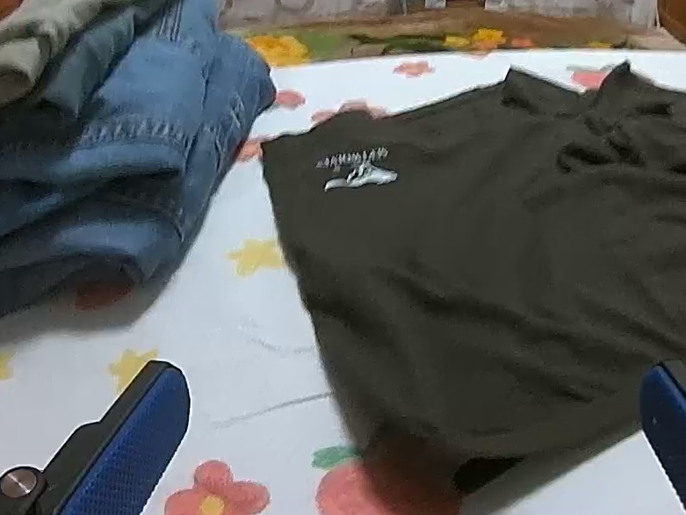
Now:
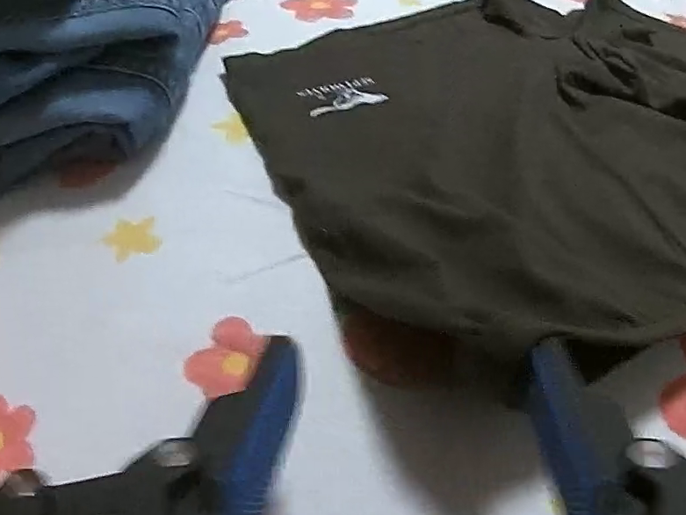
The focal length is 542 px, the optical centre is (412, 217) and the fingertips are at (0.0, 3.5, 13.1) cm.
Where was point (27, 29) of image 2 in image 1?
[36, 159]
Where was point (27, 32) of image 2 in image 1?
[35, 163]
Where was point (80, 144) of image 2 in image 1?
[92, 270]
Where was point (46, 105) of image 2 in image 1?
[55, 233]
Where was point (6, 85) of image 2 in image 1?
[18, 212]
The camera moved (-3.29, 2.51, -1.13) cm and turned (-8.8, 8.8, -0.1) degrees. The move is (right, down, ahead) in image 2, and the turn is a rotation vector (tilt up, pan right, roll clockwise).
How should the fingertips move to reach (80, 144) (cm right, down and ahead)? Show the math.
Same point in image 1: (92, 270)
Lens distortion: large, but it has little effect on this depth
Corrected for the turn = (92, 270) rotated by (8.8, -8.8, 0.1) degrees = (-31, 187)
Disparity in x = -31 - 80 = -111 px
Pixels from centre = -31 - 412 = -443 px
Depth = (focal length * move right - pixels from centre * move ahead) / disparity = (542 * (-3.29) - (-443) * (-1.13)) / (-111) = (-1783.18 - 500.59) / (-111) = -2283.77 / (-111) = 20.6 cm
Right of the camera ≈ -14.8 cm
Down from the camera ≈ -3.2 cm
From the fingertips = (right, down, depth) - fingertips = (-14.8, -3.2, 20.6) - (0.0, 3.5, 13.1) = (-14.8, -6.7, 7.5) cm
Is that point where the fingertips would close? no
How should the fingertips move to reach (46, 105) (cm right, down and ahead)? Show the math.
Same point in image 1: (55, 233)
Lens distortion: large, but it has little effect on this depth
Corrected for the turn = (55, 233) rotated by (8.8, -8.8, 0.1) degrees = (-83, 145)
Disparity in x = -83 - 46 = -129 px
Pixels from centre = -83 - 412 = -495 px
Depth = (focal length * move right - pixels from centre * move ahead) / disparity = (542 * (-3.29) - (-495) * (-1.13)) / (-129) = (-1783.18 - 559.35) / (-129) = -2342.53 / (-129) = 18.2 cm
Right of the camera ≈ -15.1 cm
Down from the camera ≈ -4.6 cm
From the fingertips = (right, down, depth) - fingertips = (-15.1, -4.6, 18.2) - (0.0, 3.5, 13.1) = (-15.1, -8.1, 5.1) cm
Is that point where the fingertips would close? no
